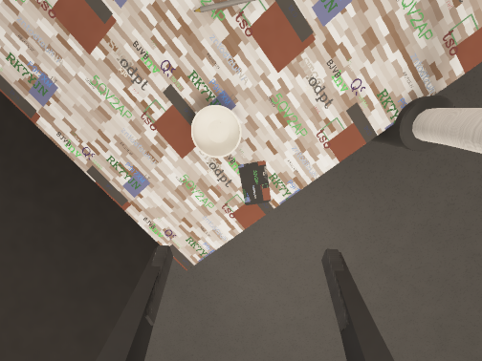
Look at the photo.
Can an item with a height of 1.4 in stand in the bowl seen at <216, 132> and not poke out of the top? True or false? false
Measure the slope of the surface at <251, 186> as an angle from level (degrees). approx. 0 deg
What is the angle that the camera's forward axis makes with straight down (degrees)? approx. 15 deg
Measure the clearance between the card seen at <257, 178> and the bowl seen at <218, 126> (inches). approx. 1.3 in
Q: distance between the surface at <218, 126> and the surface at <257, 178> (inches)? approx. 4.8 in
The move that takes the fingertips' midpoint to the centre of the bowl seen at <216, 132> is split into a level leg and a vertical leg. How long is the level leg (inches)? approx. 3.0 in
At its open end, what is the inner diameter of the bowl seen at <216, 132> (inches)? approx. 3.3 in
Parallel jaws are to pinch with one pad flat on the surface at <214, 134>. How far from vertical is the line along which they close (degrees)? approx. 0 deg
